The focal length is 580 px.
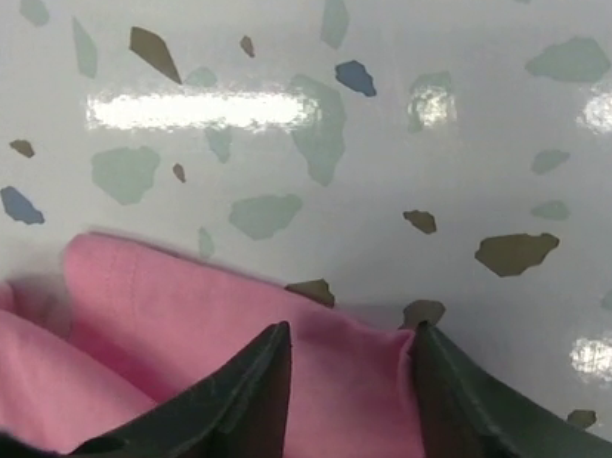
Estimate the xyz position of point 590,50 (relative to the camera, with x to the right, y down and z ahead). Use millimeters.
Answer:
(62, -39, 124)

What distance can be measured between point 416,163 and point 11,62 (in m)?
0.117

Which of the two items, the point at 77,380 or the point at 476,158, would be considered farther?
the point at 77,380

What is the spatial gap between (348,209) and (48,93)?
9.1 cm

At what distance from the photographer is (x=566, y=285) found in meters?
0.135

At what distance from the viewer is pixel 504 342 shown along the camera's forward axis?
142 mm

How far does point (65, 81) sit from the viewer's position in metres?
0.167

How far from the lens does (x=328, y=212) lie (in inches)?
5.91

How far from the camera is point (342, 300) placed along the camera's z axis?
0.154 m

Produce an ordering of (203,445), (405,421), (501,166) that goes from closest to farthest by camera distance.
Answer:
(203,445), (501,166), (405,421)

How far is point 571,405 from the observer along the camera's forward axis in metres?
0.140

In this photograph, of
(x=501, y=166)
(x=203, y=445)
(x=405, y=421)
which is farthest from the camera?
(x=405, y=421)

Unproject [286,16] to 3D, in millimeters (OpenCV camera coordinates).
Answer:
(-4, -51, 144)

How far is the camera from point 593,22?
0.402 feet

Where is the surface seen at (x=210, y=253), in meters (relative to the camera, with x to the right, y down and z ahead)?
(-0.026, 0.007, 0.163)

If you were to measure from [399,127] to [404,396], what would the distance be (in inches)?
2.79

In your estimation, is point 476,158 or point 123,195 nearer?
point 476,158

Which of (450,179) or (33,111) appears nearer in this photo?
(450,179)

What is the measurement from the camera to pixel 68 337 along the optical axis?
0.602 ft

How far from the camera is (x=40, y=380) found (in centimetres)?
17.3

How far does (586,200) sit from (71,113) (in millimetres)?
137

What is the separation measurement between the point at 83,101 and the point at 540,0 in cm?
12.0

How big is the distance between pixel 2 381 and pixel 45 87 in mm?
88
